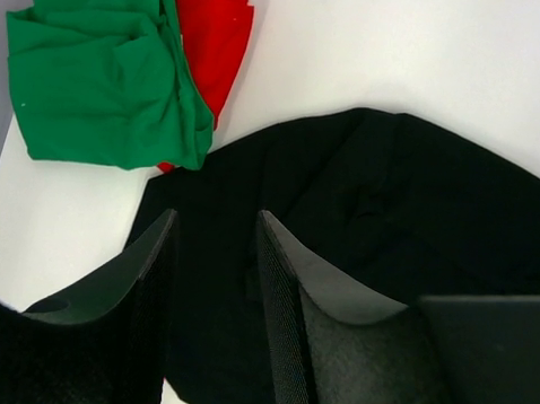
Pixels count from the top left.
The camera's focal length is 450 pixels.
To get to the green cloth seen at column 105, row 94, what vertical direction in the photo does the red t-shirt seen at column 216, row 14 need to move in?
1. up 2. down
2.
Which way in the frame, right or left, does the green cloth seen at column 105, row 94 need to be nudged to align with the gripper?
1. right 2. left
1.
Getting the red t-shirt seen at column 216, row 14 to the green cloth seen at column 105, row 94 means moving it which way on screen, right or left?
1. right 2. left
2.
